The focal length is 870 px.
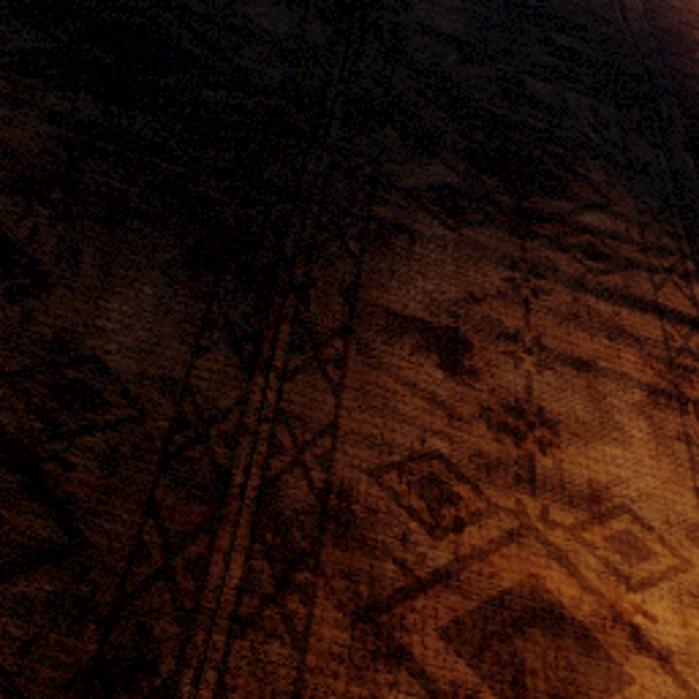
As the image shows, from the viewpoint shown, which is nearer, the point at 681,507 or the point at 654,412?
the point at 681,507

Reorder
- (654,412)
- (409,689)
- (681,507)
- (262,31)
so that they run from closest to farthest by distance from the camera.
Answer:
(409,689)
(681,507)
(654,412)
(262,31)

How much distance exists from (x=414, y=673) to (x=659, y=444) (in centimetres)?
118

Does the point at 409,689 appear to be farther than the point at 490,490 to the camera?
No

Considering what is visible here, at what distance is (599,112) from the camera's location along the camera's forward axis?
407 cm

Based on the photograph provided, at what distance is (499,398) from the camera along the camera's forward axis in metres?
2.63

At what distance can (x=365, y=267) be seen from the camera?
2835 millimetres

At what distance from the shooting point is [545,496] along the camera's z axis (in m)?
2.44

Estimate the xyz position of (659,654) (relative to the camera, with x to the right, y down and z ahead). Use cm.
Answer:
(79, 77, 222)

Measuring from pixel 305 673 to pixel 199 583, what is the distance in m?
0.30

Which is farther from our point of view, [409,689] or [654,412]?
[654,412]

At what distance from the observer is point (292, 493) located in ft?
7.20

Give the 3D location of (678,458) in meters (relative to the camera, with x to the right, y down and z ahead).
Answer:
(1.03, 0.33, 2.70)

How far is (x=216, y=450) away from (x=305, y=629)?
0.50 meters

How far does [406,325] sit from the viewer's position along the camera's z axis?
2.72 meters

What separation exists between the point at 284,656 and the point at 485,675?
0.48m

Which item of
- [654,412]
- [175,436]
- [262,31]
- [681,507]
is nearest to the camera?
[175,436]

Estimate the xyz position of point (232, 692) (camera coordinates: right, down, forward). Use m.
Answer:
(-0.24, 0.71, 1.84)

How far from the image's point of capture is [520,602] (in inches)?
86.5

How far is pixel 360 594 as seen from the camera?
2.07 m

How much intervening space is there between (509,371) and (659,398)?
1.78 ft

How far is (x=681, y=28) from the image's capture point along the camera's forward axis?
17.3 ft

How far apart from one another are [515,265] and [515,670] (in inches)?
58.3
